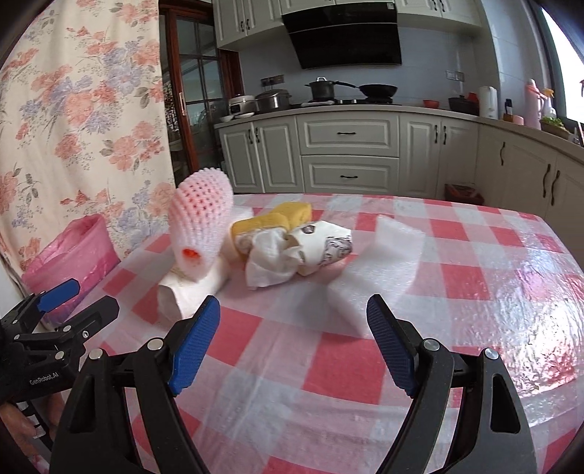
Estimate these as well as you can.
* **distance camera to pixel [346, 307] (cm):** 17.1
* **pixel [468, 358] observed depth (cm):** 5.8
* **pixel [303, 313] depth (cm):** 20.1
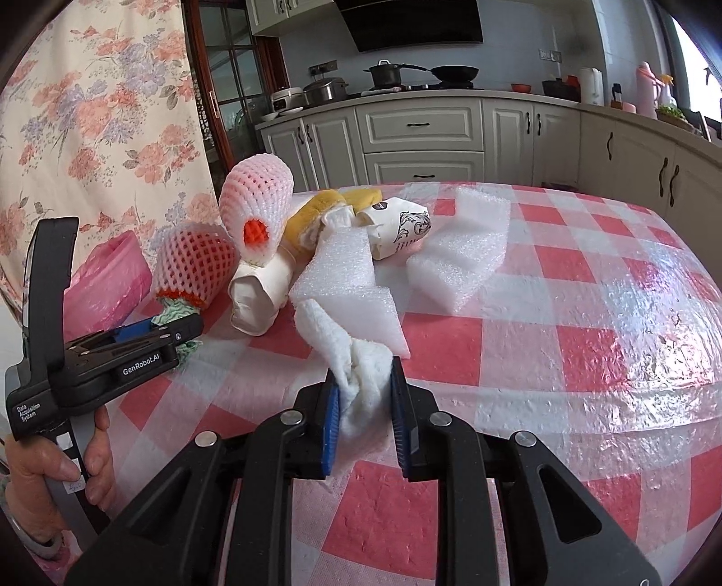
* **distance camera to pixel [377, 73] (cm):** 136.3
* **pixel [329, 129] observed depth (cm):** 153.7
* **pixel [507, 404] depth (cm):** 13.5
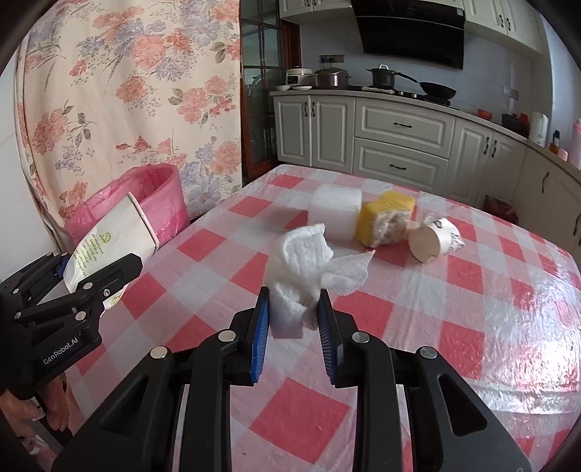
* **distance camera to pixel [164, 249] (cm):** 29.6
* **pixel [231, 251] observed depth (cm):** 28.6
* **pixel [370, 155] depth (cm):** 155.9
